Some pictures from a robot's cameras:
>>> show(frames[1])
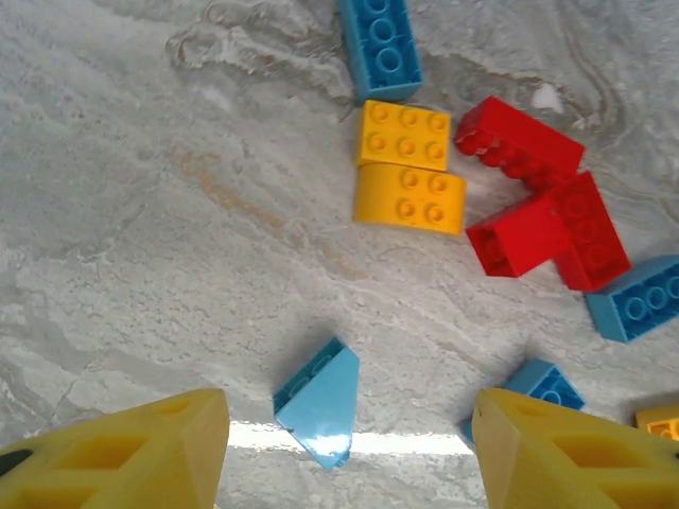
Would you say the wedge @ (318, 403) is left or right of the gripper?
left

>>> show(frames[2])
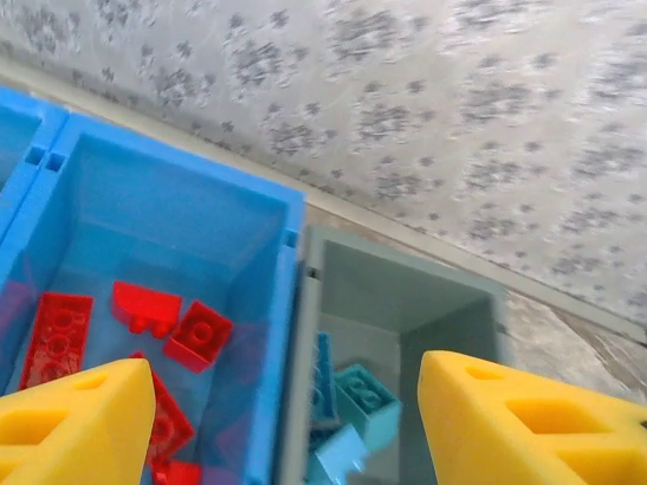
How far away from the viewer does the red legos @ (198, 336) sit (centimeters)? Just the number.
31.1

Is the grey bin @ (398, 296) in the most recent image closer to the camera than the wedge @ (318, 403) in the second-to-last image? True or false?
false

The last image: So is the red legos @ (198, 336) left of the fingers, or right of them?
left

